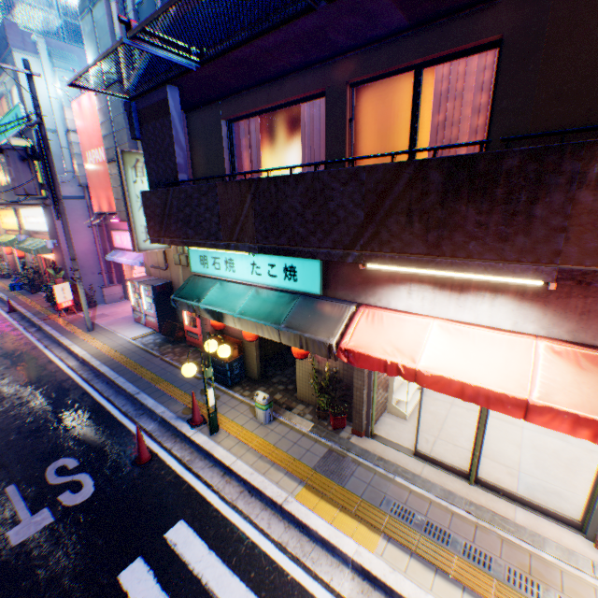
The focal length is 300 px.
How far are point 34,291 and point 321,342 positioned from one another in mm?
22765

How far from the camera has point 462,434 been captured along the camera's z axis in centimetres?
669

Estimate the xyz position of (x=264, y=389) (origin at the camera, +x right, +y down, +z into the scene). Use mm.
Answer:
(-981, 2594, 8602)

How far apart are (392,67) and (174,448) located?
8.33 metres

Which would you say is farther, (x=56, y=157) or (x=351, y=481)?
(x=56, y=157)

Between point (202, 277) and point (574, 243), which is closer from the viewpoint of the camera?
point (574, 243)

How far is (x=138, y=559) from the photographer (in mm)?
4629

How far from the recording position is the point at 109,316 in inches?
589

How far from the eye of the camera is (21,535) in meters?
5.01

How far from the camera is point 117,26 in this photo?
10.3 metres

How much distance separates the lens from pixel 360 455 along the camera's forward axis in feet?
20.3

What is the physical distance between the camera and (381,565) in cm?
428

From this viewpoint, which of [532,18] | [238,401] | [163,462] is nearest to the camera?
[532,18]

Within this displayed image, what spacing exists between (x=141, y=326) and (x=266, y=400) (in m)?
9.18

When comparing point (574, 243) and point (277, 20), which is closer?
point (574, 243)

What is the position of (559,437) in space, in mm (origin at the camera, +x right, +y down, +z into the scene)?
(5691, 3035, 6539)

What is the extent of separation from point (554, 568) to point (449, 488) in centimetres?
154

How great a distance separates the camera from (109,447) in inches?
270

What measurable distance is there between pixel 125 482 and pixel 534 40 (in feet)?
30.9

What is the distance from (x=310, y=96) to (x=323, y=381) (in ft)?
19.9

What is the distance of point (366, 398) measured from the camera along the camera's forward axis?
253 inches

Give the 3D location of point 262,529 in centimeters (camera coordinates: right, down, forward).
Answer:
(-62, 387, 502)

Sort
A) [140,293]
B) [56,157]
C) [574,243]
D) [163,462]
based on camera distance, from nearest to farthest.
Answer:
[574,243] → [163,462] → [140,293] → [56,157]
